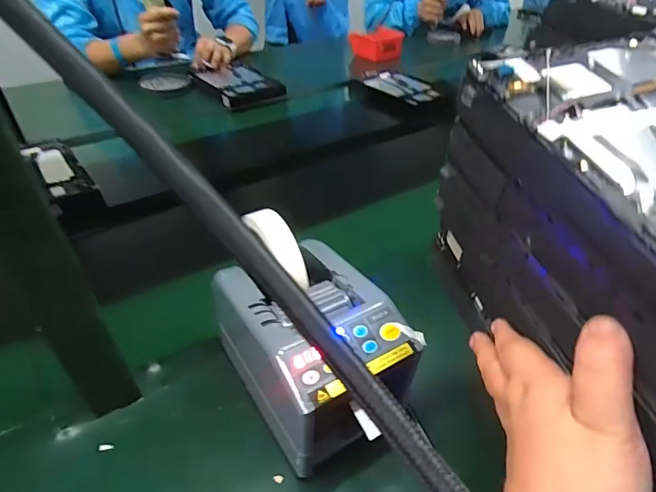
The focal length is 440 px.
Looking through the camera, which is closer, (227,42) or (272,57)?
(227,42)

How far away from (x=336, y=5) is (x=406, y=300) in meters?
1.748

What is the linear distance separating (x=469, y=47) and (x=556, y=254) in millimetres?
1705

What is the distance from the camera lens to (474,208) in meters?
0.262

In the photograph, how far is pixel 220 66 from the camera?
123.0 centimetres

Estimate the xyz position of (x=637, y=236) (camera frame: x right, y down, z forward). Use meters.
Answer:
(0.112, -0.004, 0.150)

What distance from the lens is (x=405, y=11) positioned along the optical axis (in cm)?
161.4

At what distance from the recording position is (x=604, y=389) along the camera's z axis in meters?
0.161

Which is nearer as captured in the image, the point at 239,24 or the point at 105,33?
the point at 105,33

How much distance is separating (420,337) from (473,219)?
11.6 centimetres

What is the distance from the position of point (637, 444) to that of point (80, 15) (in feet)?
4.878

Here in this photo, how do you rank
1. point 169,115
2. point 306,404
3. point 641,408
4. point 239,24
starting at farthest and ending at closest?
point 239,24 > point 169,115 > point 306,404 > point 641,408

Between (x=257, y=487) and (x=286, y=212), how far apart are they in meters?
1.221

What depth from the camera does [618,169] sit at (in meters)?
0.176

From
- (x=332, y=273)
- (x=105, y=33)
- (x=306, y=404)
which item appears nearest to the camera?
(x=306, y=404)

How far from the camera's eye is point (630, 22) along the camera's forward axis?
0.356 metres

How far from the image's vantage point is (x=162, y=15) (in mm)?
1088

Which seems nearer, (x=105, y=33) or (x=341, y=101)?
(x=105, y=33)

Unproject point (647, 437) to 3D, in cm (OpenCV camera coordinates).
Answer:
(12.8, 7.7, 16.2)

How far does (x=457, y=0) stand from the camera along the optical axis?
1.812 m

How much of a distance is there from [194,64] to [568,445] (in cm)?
124.8

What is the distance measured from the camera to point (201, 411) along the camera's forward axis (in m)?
0.430

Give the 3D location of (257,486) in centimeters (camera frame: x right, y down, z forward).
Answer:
(-5.8, 20.4, 37.4)
